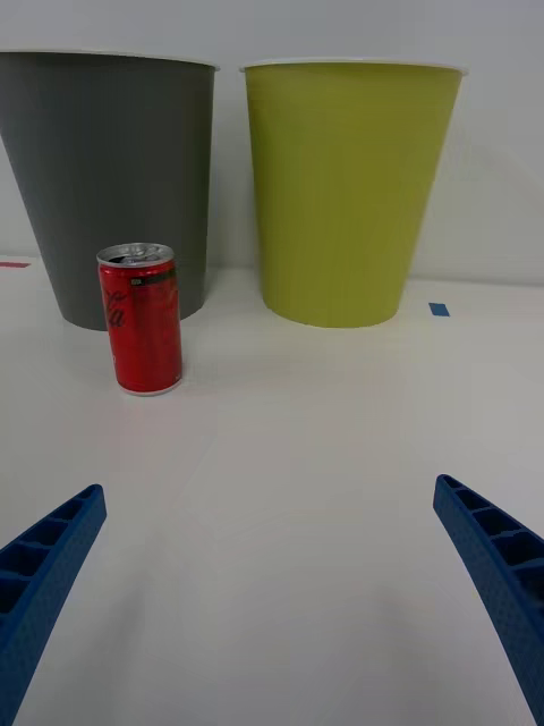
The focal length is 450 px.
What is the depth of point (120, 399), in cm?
33.5
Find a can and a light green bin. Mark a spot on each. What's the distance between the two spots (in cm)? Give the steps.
Can: pixel (138, 293), depth: about 29.8 cm
Light green bin: pixel (345, 177), depth: about 37.1 cm
Offset in the image plane: about 18.6 cm
Depth offset = 37.1 - 29.8 = 7.3 cm
Straight-line distance = sqrt(offset in the image plane^2 + depth offset^2) = sqrt(18.6^2 + 7.3^2) = 20.0 cm
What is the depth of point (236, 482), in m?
0.265
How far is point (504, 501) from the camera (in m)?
0.256
